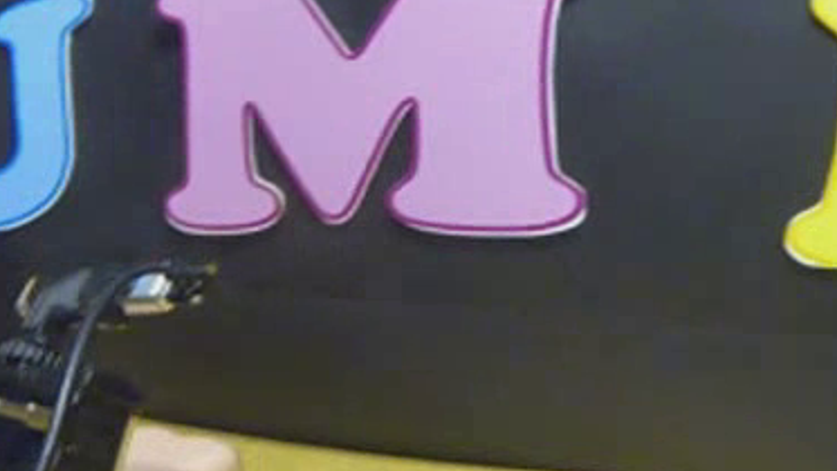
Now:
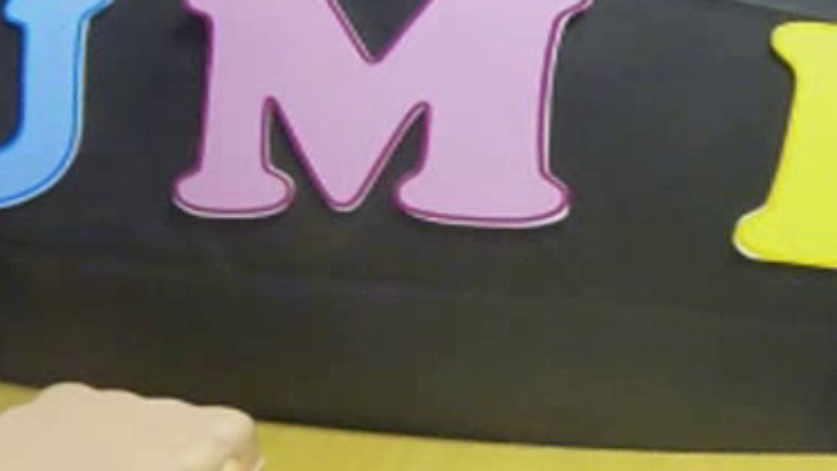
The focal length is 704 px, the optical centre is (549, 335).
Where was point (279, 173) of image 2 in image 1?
[266, 184]
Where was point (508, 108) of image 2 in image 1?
[505, 100]
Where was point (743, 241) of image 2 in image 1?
[797, 245]
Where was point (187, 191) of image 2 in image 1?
[177, 207]
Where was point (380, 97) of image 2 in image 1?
[363, 95]
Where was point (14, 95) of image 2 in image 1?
[9, 114]
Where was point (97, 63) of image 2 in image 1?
[84, 78]
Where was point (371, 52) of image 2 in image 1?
[349, 46]
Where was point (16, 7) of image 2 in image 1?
[3, 26]
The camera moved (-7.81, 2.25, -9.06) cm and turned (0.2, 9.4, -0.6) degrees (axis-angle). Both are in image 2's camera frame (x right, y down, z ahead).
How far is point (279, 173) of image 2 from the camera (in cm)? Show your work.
Match in image 1: (266, 184)
Lens distortion: too large to triangulate
Estimated depth ≈ 60.5 cm
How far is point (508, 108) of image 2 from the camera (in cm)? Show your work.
Match in image 1: (505, 100)
Lens distortion: too large to triangulate
Estimated depth ≈ 59.2 cm
